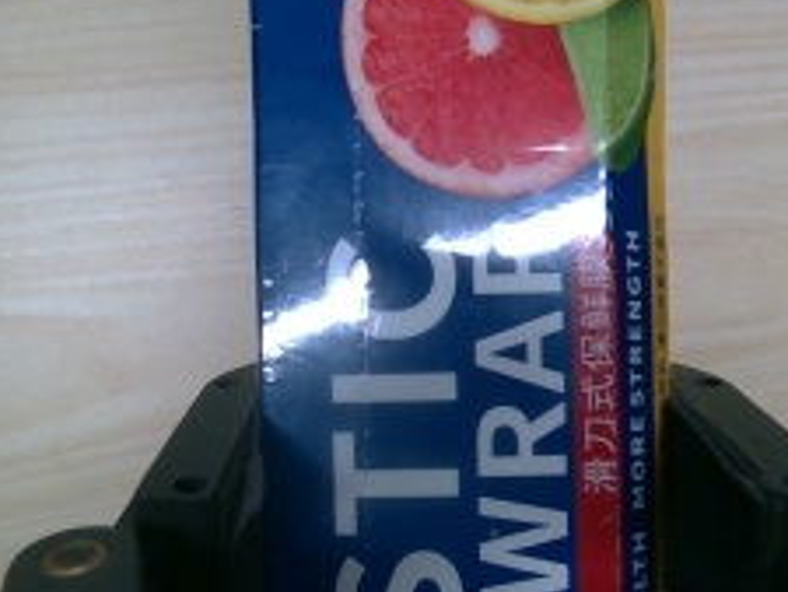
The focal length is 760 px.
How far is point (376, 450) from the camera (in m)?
0.084
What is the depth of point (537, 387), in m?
0.083
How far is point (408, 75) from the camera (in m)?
0.084
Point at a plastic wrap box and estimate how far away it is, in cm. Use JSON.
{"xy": [460, 387], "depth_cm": 8.4}
